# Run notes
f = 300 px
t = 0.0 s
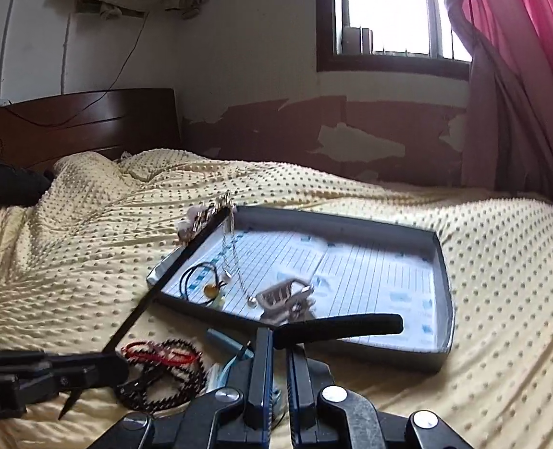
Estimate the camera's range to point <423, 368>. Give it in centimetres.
It's 22 centimetres away.

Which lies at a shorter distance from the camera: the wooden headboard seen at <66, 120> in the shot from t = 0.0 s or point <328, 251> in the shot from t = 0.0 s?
Pretty sure it's point <328, 251> in the shot from t = 0.0 s.

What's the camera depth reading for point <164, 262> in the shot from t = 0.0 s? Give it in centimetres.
The camera is 38 centimetres from point <164, 262> in the shot from t = 0.0 s.

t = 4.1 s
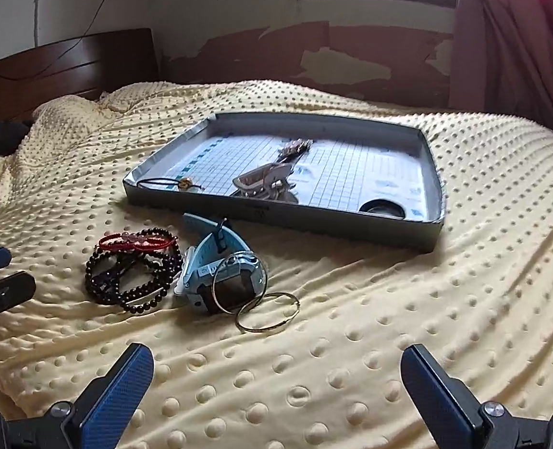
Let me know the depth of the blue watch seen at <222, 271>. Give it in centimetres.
Maybe 19 centimetres.

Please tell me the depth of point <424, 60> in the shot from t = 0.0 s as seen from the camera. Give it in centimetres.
The depth is 92 centimetres.

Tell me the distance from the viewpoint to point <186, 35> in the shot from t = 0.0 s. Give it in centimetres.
Depth: 142 centimetres.

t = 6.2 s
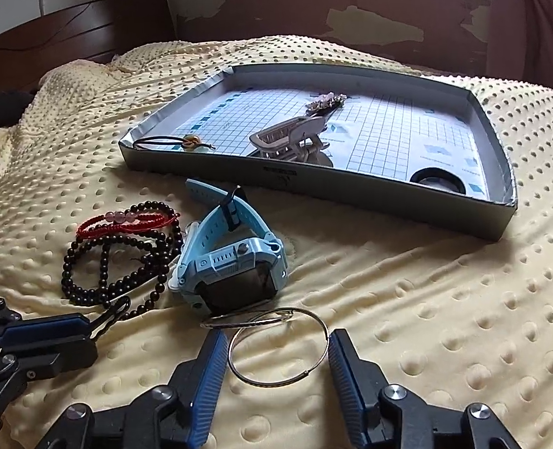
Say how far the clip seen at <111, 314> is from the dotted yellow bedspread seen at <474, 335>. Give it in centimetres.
It comes to 19 centimetres.

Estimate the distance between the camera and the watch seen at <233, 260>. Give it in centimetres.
About 13 centimetres from the camera.

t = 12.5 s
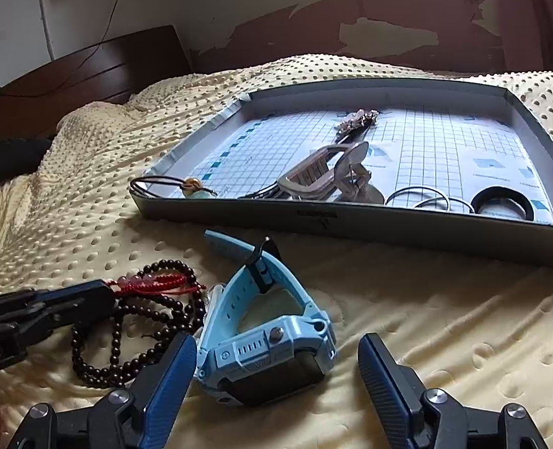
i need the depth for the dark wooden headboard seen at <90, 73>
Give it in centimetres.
It's 99 centimetres away.

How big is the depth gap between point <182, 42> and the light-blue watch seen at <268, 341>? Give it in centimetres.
Point <182, 42> sits 126 centimetres further back.

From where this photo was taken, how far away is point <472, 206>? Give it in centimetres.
It's 16 centimetres away.

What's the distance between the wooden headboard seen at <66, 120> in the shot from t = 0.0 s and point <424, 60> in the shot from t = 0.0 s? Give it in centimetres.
Close to 150 centimetres.

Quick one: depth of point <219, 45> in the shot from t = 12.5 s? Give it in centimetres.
The depth is 128 centimetres.

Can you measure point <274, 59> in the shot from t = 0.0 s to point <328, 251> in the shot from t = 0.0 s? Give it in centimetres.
Best guess: 115 centimetres.

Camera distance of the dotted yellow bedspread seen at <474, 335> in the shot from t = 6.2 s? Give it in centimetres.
The camera is 11 centimetres from the dotted yellow bedspread seen at <474, 335> in the shot from t = 6.2 s.

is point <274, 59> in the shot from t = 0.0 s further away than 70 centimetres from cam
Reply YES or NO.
YES

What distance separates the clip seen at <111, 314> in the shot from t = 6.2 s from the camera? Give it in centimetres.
Estimated at 15 centimetres.

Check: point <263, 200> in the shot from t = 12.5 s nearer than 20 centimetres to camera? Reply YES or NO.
YES

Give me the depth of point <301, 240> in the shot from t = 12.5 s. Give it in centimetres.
17 centimetres or so.

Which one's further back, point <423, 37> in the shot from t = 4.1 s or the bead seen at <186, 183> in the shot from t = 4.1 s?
It would be point <423, 37> in the shot from t = 4.1 s.

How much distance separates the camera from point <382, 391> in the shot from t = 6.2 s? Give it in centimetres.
7 centimetres, roughly.

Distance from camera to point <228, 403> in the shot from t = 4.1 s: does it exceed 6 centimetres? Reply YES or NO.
YES

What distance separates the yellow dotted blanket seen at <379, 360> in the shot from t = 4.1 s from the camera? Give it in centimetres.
It's roughly 14 centimetres from the lens.

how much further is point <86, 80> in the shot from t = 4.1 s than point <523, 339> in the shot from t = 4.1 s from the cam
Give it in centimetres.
92 centimetres more distance.

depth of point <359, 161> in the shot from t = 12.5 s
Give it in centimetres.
It's roughly 17 centimetres from the lens.

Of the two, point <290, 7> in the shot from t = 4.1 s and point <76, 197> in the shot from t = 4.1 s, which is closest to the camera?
That's point <76, 197> in the shot from t = 4.1 s.

